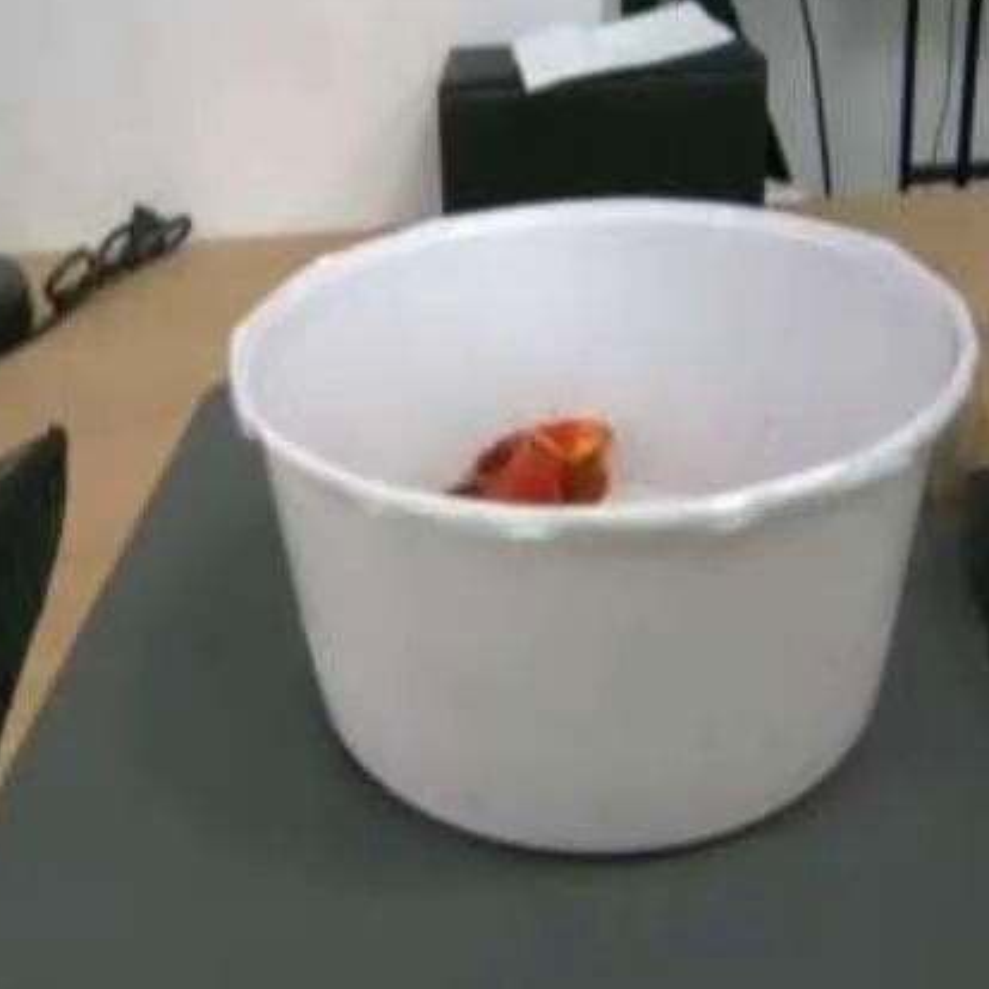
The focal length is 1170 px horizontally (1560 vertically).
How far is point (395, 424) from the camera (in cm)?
44.8
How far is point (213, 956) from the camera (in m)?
0.311
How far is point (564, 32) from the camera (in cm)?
73.3
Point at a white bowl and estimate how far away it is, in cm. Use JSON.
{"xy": [631, 674], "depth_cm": 28.8}
